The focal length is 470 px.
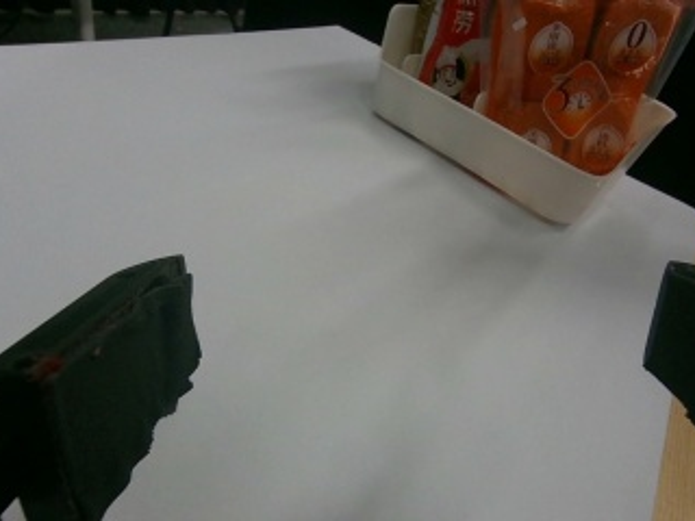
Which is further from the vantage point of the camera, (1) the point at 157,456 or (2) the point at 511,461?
(2) the point at 511,461

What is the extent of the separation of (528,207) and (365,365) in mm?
226

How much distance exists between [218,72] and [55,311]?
29.5cm

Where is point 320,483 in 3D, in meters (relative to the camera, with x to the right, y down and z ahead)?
(-0.010, 0.081, 0.173)

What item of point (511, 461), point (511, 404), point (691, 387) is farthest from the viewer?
point (511, 404)

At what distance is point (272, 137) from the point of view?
14.20 inches

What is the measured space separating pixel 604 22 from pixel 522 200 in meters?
0.135

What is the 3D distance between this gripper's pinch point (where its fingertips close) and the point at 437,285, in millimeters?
168

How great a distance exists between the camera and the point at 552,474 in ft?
0.649

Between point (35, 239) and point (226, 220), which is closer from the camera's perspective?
point (35, 239)

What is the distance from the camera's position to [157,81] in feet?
1.260

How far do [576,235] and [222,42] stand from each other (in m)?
0.391

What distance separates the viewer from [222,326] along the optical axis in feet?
0.709

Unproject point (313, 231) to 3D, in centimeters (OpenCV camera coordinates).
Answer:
(-2.0, -1.8, 28.6)

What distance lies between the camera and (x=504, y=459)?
0.198 meters

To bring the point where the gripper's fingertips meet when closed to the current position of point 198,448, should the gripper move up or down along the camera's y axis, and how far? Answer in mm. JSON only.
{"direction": "down", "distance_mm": 60}

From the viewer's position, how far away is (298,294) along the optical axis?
243 mm

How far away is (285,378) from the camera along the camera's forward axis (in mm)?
203

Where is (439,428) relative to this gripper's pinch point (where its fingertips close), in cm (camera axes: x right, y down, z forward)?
(2.4, 6.5, 8.9)

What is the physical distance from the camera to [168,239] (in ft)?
0.818

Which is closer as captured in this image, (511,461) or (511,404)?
(511,461)

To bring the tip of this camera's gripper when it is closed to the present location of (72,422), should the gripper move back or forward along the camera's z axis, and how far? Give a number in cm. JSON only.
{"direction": "back", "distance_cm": 5.6}

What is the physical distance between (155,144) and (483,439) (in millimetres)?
266

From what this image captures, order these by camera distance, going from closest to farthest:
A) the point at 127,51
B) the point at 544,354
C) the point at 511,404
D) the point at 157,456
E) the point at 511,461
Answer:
the point at 157,456 → the point at 511,461 → the point at 511,404 → the point at 544,354 → the point at 127,51

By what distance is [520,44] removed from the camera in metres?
0.337

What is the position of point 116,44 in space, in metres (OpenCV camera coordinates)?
(-0.200, -0.187, 0.419)

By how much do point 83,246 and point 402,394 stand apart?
0.166 metres
